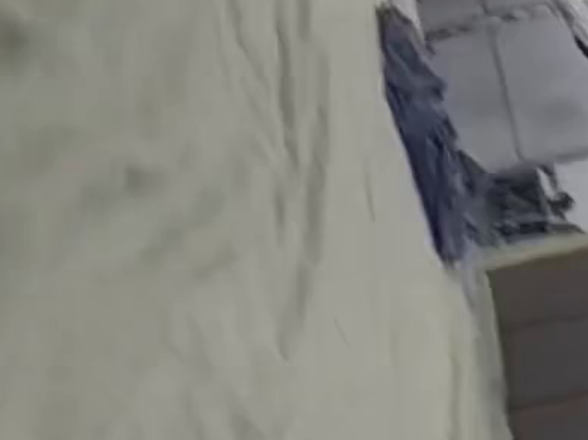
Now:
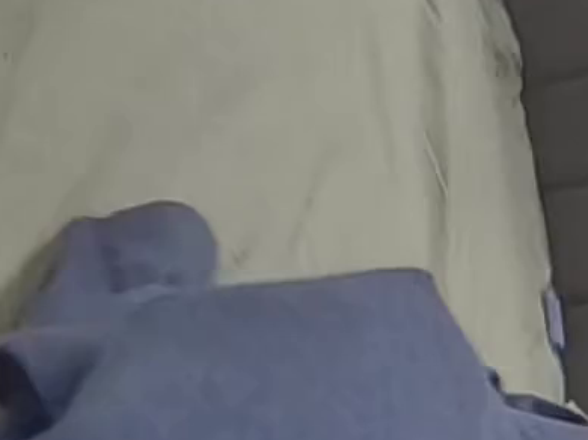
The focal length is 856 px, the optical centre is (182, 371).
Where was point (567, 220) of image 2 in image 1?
out of view
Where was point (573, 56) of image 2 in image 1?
out of view
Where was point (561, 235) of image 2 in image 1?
out of view
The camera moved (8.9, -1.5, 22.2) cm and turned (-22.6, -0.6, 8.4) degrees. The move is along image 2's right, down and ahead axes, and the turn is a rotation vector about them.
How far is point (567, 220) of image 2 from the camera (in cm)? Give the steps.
Same point in image 1: out of view, so can't triangulate
Depth by eye ≈ 105.8 cm
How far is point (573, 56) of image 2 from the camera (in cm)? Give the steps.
Same point in image 1: out of view, so can't triangulate
Depth by eye ≈ 106.4 cm
